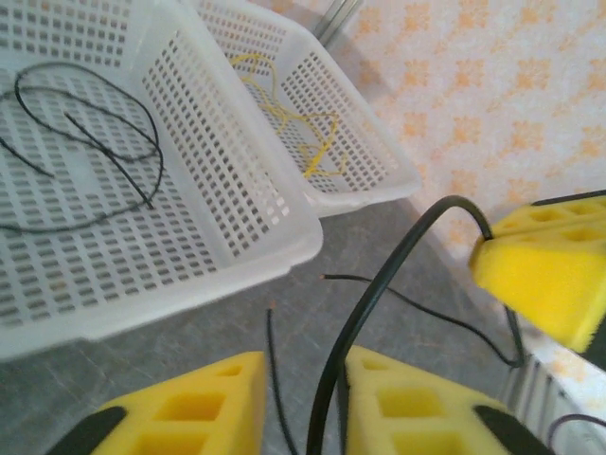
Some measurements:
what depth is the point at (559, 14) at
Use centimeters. 54.8 cm
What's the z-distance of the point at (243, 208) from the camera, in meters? 0.360 m
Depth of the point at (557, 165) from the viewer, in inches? 23.2 in
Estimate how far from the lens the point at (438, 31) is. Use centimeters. 65.0 cm
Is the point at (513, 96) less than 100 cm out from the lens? yes
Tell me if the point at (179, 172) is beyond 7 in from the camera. yes
